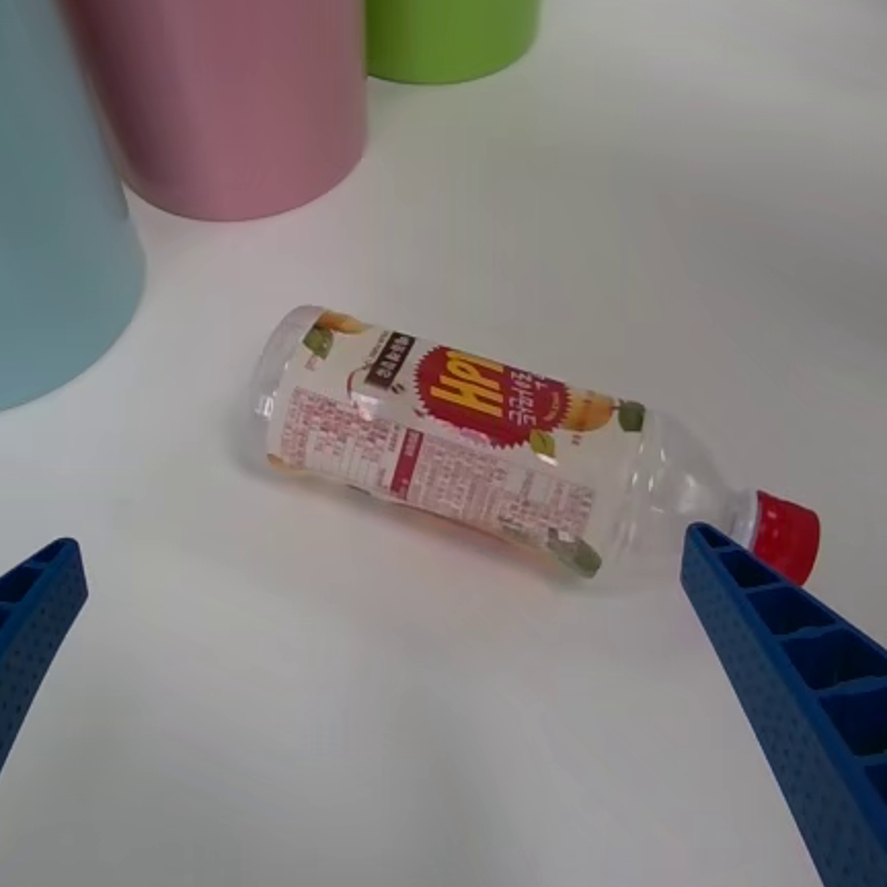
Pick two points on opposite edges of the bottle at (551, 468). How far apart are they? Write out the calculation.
Real size ≈ 20.8 cm
Opposite edges: (260, 366), (814, 561)
Size in the image = √((814 - 260)² + (561 - 366)²) = 587 px
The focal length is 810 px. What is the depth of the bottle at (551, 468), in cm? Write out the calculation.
Distance = focal length × real size / size in the image = 810 × 20.8 / 587 = 28.7 cm
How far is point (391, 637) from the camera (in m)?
0.304
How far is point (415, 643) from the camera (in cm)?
30.2
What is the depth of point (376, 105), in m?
0.503
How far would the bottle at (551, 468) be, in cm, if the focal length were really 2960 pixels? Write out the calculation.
Distance = focal length × real size / size in the image = 2960 × 20.8 / 587 = 104.9 cm
